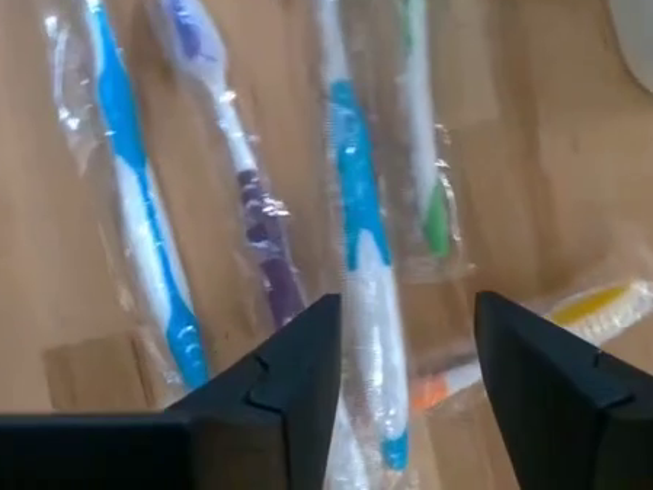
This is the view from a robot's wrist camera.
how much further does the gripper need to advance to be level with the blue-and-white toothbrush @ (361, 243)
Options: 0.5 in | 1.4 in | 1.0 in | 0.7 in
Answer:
1.4 in
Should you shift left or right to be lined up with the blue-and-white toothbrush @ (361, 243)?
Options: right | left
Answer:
left
